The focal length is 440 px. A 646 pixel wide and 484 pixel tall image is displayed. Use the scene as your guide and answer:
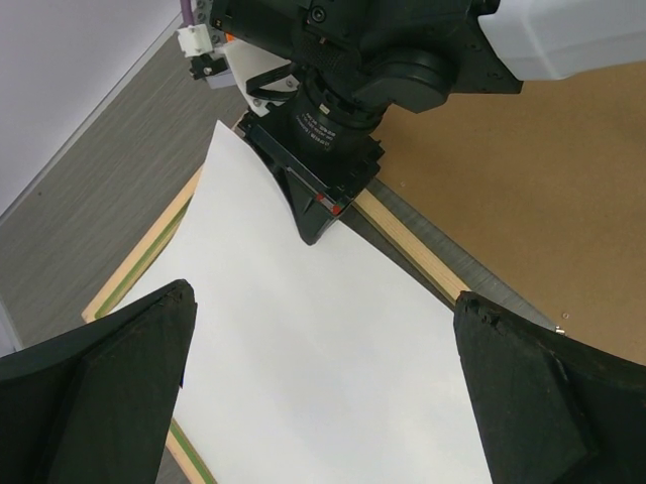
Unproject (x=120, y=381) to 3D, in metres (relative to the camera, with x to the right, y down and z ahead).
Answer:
(-0.045, 0.031, 0.097)

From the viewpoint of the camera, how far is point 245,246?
46.2 cm

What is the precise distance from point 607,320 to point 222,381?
14.25 inches

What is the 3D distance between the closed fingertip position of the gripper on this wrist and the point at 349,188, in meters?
0.18

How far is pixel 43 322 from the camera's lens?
56.0 cm

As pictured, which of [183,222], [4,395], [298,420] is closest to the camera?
[4,395]

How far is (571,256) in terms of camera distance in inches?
13.73

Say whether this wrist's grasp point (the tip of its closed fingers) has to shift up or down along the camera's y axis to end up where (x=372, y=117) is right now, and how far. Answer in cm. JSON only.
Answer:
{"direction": "up", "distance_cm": 9.9}

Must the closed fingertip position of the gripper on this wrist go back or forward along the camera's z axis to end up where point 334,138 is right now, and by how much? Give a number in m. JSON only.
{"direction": "forward", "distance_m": 0.141}

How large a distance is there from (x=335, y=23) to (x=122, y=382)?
0.594 ft

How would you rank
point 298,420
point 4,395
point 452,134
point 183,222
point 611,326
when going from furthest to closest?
point 183,222, point 298,420, point 452,134, point 611,326, point 4,395

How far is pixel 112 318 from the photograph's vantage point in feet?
0.35

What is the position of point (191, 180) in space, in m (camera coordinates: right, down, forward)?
(-0.142, -0.066, 0.473)

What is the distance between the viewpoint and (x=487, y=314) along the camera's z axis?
4.57 inches

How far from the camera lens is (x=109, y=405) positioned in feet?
0.30

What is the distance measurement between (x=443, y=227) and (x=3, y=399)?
361 millimetres

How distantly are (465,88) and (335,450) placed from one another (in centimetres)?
34.5

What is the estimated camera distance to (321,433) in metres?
0.42

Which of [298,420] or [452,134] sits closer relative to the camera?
[452,134]

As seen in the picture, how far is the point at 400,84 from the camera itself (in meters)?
0.19

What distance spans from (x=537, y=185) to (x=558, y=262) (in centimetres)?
6.7

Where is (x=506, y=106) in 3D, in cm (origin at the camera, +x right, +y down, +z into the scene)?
(16.1, -11.9, 37.7)

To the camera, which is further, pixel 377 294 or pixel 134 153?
pixel 134 153

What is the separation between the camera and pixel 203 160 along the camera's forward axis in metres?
0.49

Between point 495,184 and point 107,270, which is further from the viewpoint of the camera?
point 107,270

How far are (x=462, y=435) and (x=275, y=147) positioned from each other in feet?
0.93

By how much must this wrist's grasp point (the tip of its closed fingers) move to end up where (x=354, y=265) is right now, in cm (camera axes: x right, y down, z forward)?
(3.0, 0.4, 26.7)
